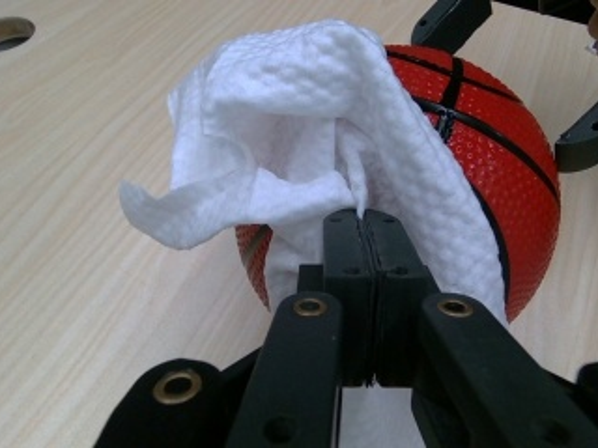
For the surface at <305, 118> versus the surface at <587, 249>, closer to the camera is the surface at <305, 118>.
The distance from the camera to the surface at <303, 195> is 11.4 centimetres.
Seen from the camera, of the surface at <98, 247> and the surface at <490, 243> the further one is the surface at <98, 247>.
Between the surface at <273, 346> and the surface at <56, 275>, the one that lies farther from the camera is the surface at <56, 275>.
distance from the surface at <273, 346> to the surface at <56, 275> is roughly 20.5 centimetres
The distance separating the surface at <305, 118> and the surface at <587, 249> is roughly 20.5 centimetres.
